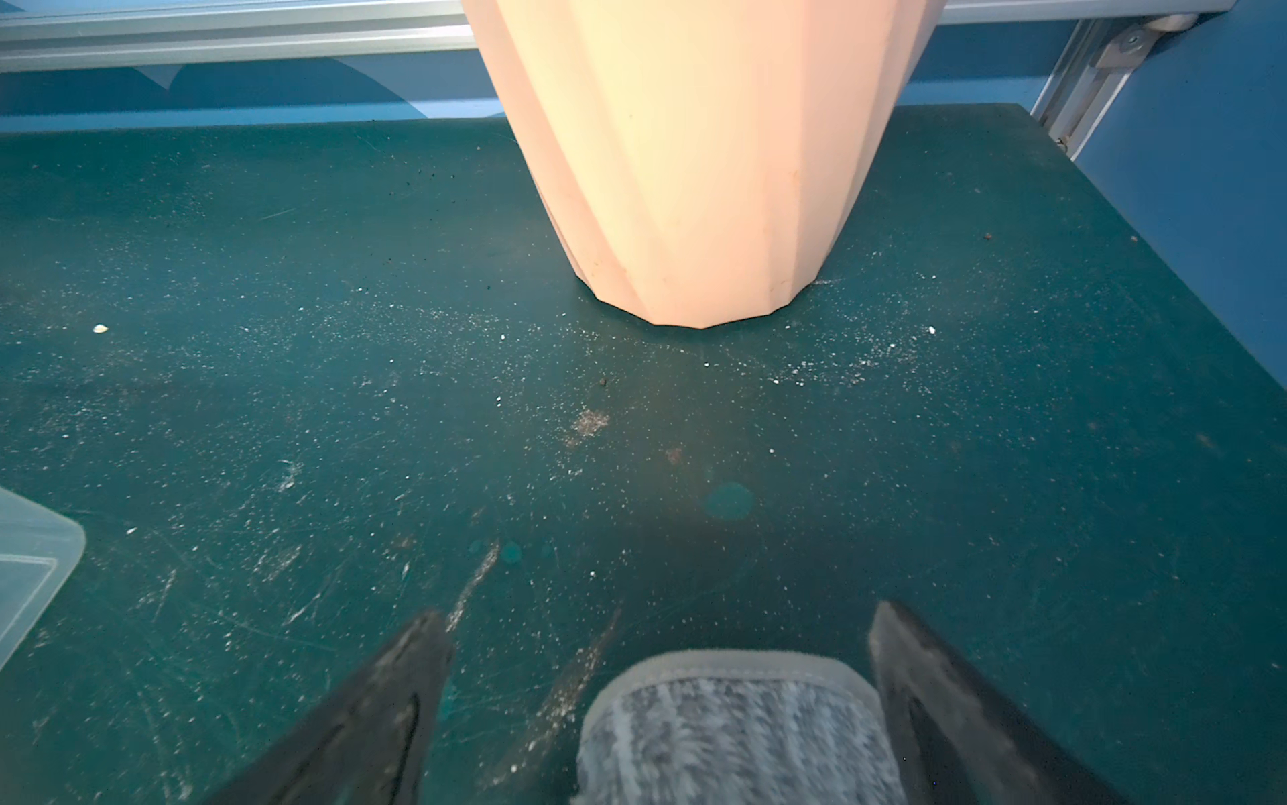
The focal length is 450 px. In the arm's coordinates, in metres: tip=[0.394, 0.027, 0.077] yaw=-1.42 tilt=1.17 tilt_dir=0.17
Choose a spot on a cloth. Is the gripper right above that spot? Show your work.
Cloth: at (730, 733)
Going straight down, the gripper lands at: (670, 674)
Error right in the picture ≈ 0.015 m
Error up in the picture ≈ -0.012 m
Picture right, in the arm's axes = (cos(yaw), sin(yaw)) = (cos(-1.42), sin(-1.42)) = (0.150, -0.989)
Picture up, in the arm's axes = (-sin(yaw), cos(yaw)) = (0.989, 0.150)
Move = error right × picture right + error up × picture up = 0.015 × (0.150, -0.989) + (-0.012) × (0.989, 0.150) = (-0.010, -0.017) m
New position = tip + move = (0.394, 0.027) + (-0.010, -0.017) = (0.384, 0.010) m
Length of the move = √((-0.010)² + (-0.017)²) = 0.01972 m
Lined up (within 0.02 m)? 0.01972 < 0.02, so yes
